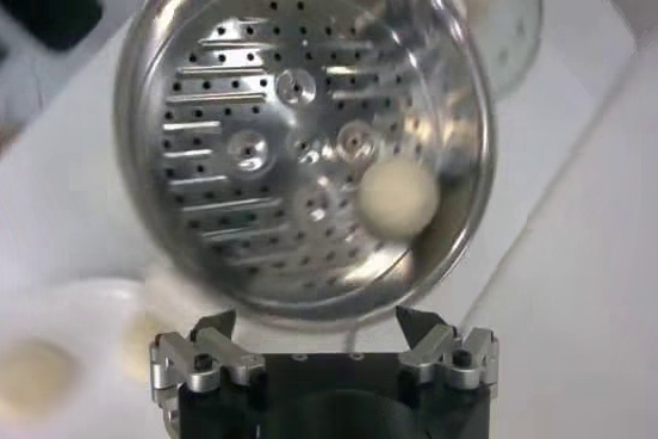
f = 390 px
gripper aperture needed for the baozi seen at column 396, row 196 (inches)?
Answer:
2.9
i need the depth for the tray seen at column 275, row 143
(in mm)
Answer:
352
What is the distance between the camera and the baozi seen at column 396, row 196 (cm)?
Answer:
34.6
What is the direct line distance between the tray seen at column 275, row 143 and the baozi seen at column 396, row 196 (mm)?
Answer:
117
